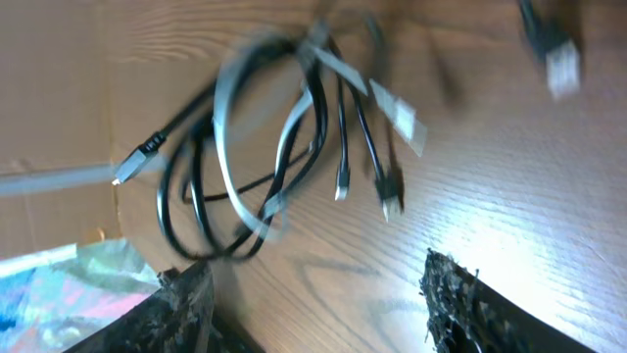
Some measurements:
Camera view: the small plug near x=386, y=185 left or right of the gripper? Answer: right
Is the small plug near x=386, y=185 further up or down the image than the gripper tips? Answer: up
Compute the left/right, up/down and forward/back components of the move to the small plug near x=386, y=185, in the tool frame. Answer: right: 5.9cm, down: 4.2cm and forward: 15.6cm
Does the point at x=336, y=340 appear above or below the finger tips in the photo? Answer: below
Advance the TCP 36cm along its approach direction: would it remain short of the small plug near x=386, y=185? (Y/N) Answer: N
